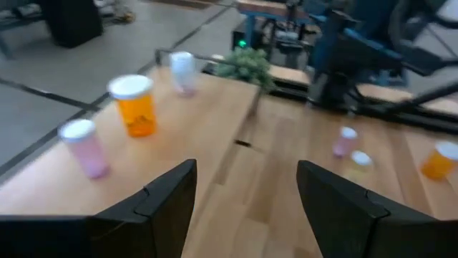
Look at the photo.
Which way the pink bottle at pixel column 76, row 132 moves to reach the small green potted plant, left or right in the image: right.
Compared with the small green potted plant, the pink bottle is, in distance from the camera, closer.
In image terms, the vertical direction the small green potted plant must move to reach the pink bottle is down.
